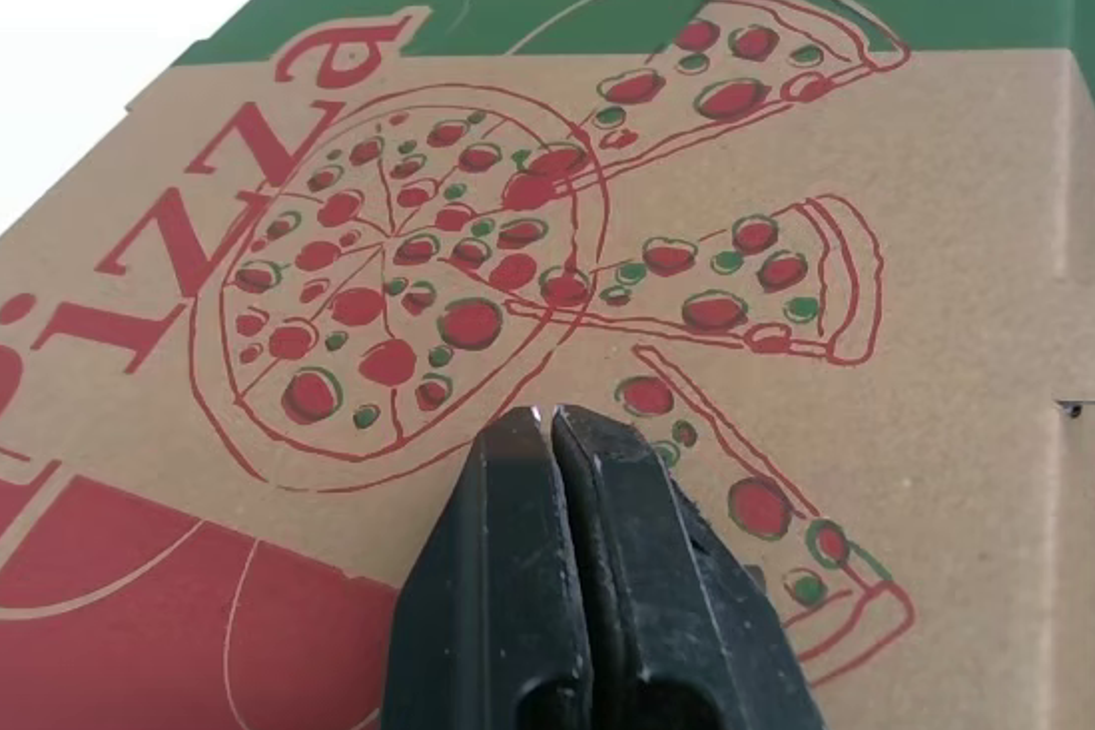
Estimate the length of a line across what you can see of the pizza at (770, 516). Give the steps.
True size ≈ 4.8 cm
Endpoints: (647, 345), (871, 655)
Apparent size = sqrt((871 - 647)^2 + (655 - 345)^2) = 382 px
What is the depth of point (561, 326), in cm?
11.9
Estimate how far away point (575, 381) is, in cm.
11.2
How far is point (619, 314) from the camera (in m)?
0.117
